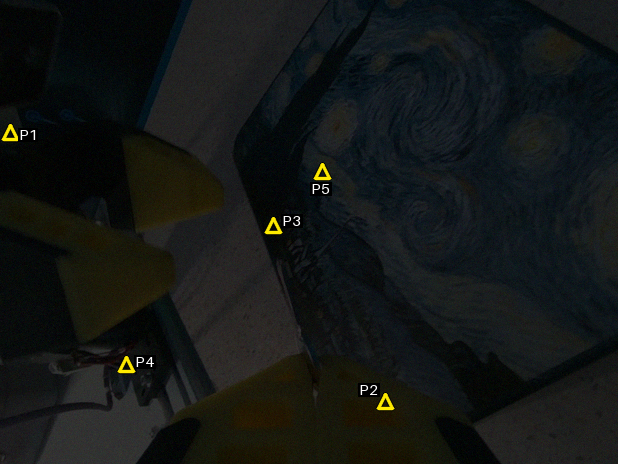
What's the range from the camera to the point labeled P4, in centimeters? 43.9 cm
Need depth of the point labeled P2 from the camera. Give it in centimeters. 7.1 cm
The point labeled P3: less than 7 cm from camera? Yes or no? no
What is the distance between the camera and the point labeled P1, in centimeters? 17.8 cm
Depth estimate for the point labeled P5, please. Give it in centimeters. 15.6 cm
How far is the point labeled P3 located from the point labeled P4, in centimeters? 36.6 cm
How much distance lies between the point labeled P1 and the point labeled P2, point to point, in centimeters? 20.7 cm
